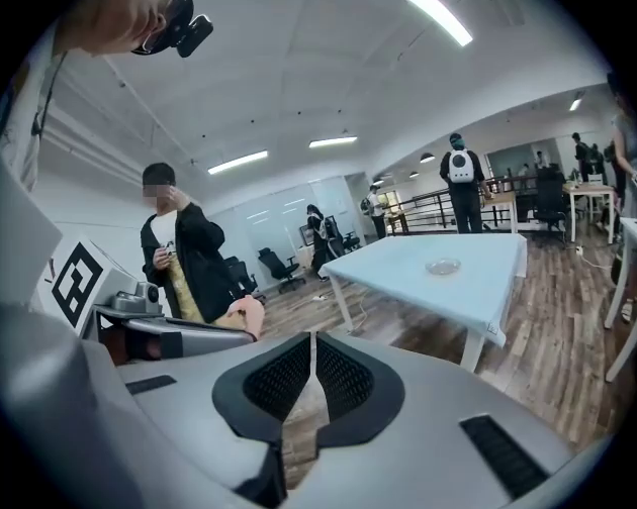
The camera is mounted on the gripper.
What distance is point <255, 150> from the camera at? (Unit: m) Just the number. 3.27
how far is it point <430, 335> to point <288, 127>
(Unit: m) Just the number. 4.43
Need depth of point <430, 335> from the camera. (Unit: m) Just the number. 1.01
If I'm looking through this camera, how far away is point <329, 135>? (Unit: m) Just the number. 3.62
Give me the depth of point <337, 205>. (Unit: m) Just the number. 4.20
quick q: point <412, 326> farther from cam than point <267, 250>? No.
